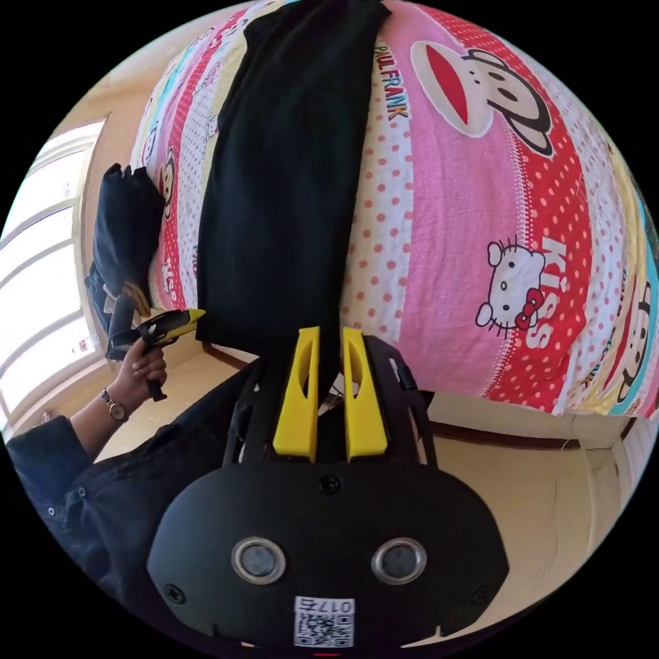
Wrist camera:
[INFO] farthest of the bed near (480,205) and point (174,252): point (174,252)
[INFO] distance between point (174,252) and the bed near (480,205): 0.440 metres
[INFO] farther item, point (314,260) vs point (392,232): point (314,260)
